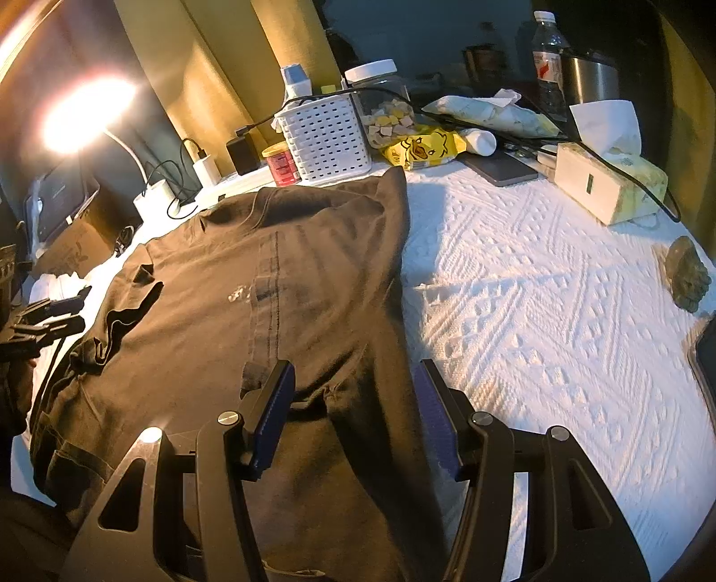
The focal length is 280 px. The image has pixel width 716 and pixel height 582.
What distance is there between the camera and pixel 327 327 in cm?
17.5

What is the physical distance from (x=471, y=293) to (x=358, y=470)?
0.419 feet

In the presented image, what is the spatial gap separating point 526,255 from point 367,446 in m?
0.171

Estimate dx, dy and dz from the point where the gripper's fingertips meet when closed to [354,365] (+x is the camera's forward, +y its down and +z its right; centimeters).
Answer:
(1.5, 0.2, -0.1)

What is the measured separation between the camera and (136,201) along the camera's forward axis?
0.435m

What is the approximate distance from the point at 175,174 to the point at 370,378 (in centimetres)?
57.7

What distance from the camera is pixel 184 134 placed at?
38.3 cm

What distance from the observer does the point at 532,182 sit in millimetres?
239

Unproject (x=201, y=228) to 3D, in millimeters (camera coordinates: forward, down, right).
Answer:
(356, -94, -225)

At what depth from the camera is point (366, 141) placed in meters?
0.329

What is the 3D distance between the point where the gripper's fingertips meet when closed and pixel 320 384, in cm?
3.0

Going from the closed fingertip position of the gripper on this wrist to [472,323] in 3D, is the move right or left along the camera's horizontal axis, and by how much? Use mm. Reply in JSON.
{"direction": "right", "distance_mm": 71}

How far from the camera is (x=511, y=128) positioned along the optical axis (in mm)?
261

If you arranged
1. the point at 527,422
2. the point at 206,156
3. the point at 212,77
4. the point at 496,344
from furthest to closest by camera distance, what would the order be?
the point at 206,156, the point at 212,77, the point at 496,344, the point at 527,422

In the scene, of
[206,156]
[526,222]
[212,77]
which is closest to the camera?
[526,222]

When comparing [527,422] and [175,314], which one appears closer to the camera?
[527,422]

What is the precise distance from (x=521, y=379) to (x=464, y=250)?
110 millimetres

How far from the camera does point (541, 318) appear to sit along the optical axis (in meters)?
0.142

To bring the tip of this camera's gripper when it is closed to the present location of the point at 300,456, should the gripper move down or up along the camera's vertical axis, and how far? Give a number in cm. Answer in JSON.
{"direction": "down", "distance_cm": 4.9}

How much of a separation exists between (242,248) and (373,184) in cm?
15.7

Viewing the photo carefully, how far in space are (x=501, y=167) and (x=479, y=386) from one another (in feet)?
0.839

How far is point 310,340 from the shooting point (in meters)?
0.172

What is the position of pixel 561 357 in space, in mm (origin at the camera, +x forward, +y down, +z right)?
(121, 37, 118)

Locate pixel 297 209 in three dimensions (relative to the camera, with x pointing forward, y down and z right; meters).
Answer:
(0.288, -0.090, -0.062)

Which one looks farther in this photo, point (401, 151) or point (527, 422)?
point (401, 151)

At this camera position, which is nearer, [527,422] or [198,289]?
[527,422]

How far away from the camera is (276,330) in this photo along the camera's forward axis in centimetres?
18.6
